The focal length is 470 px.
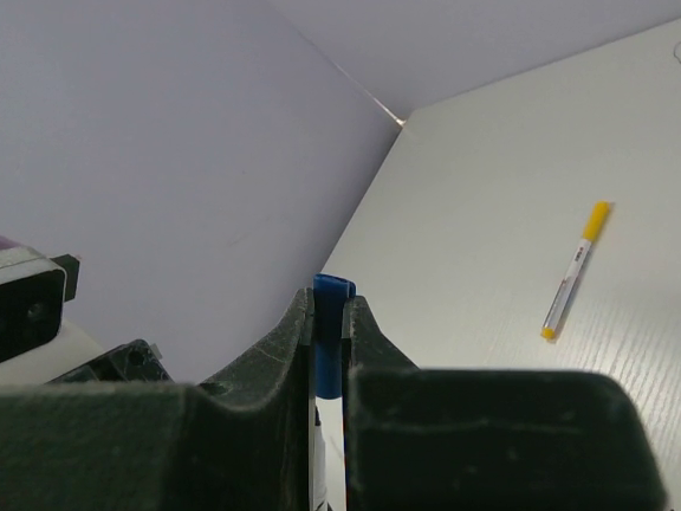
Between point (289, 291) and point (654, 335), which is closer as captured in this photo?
point (654, 335)

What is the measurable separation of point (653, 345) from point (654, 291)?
0.151 ft

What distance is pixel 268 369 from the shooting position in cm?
9.1

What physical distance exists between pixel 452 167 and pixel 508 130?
9.5 cm

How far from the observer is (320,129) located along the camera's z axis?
0.869 metres

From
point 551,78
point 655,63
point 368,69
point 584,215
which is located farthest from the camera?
point 368,69

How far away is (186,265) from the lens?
0.759 m

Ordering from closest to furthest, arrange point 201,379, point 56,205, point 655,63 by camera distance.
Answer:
point 655,63 < point 56,205 < point 201,379

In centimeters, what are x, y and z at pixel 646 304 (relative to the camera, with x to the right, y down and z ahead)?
(23.7, 3.8, 35.1)

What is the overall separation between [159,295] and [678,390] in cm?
67.5

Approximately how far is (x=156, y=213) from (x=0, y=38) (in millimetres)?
301

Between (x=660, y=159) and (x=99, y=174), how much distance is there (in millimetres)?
708

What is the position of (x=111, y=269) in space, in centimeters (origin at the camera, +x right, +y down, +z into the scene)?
(-34.4, 2.0, 70.6)

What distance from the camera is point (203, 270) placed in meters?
0.774

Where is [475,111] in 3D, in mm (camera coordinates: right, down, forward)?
(209, -222, 705)

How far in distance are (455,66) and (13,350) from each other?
699mm

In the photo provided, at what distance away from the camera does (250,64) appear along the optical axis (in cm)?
79.8

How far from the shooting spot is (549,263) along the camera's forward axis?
0.444m

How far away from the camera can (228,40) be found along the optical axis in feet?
2.553

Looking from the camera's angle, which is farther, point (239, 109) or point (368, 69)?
point (368, 69)

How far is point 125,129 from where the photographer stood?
0.708m

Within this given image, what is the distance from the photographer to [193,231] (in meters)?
0.763

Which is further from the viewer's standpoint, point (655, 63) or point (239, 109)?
point (239, 109)
